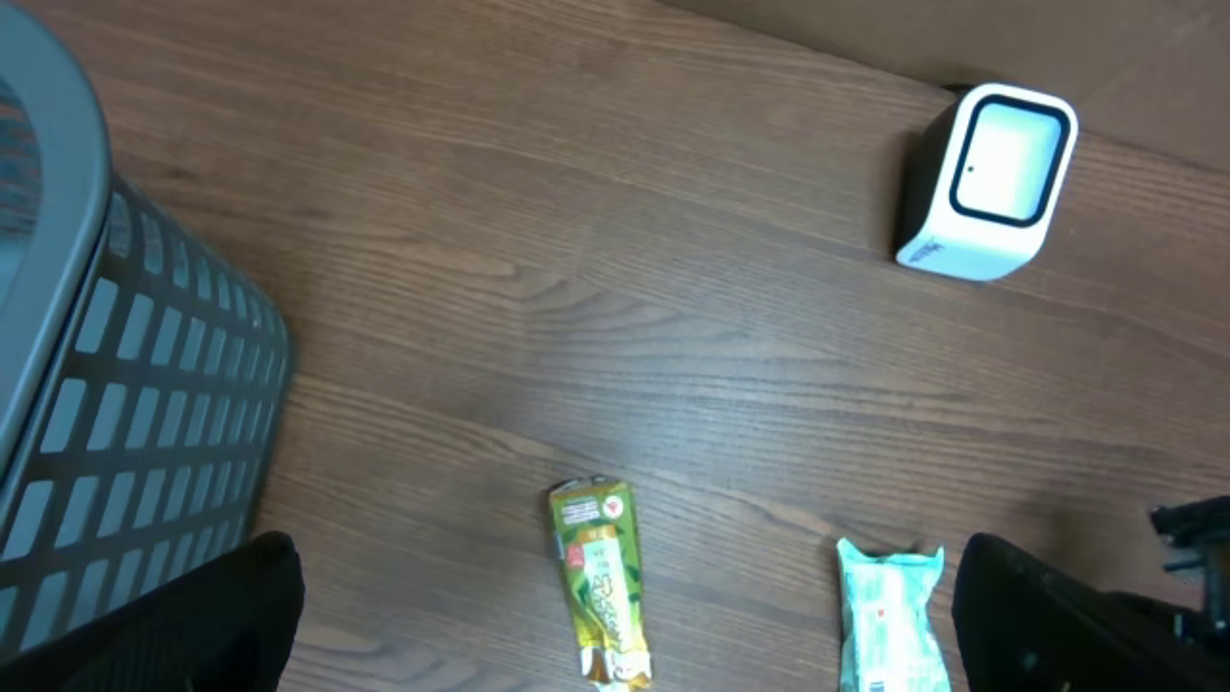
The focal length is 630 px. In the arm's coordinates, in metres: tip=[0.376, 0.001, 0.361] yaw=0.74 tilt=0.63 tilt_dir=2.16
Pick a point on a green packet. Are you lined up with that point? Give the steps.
Green packet: pixel (590, 500)
Where the gripper would land, going straight down: (561, 478)
Offset right in the picture ≈ 0.019 m
Offset up in the picture ≈ -0.013 m
Picture right, in the arm's axes = (cos(yaw), sin(yaw)) = (cos(0.74), sin(0.74)) = (0.738, 0.674)
Picture up, in the arm's axes = (-sin(yaw), cos(yaw)) = (-0.674, 0.738)
Move = offset right × picture right + offset up × picture up = 0.019 × (0.738, 0.674) + (-0.013) × (-0.674, 0.738) = (0.023, 0.003) m
New position = tip + move = (0.376, 0.001) + (0.023, 0.003) = (0.399, 0.004) m
Distance to move = √(0.023² + 0.003²) = 0.023 m
Lined up (within 0.02 m)? 0.023 ≥ 0.02, so no
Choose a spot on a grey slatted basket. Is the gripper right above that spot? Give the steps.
Grey slatted basket: pixel (147, 356)
Where the gripper would land, going straight down: (561, 478)
Offset right in the picture ≈ -0.175 m
Offset up in the picture ≈ 0.054 m
Picture right, in the arm's axes = (cos(yaw), sin(yaw)) = (cos(0.74), sin(0.74)) = (0.738, 0.674)
Picture up, in the arm's axes = (-sin(yaw), cos(yaw)) = (-0.674, 0.738)
Move = offset right × picture right + offset up × picture up = -0.175 × (0.738, 0.674) + 0.054 × (-0.674, 0.738) = (-0.166, -0.078) m
New position = tip + move = (0.376, 0.001) + (-0.166, -0.078) = (0.210, -0.077) m
Distance to move = √((-0.166)² + (-0.078)²) = 0.183 m
Lined up (within 0.02 m)? 0.183 ≥ 0.02, so no
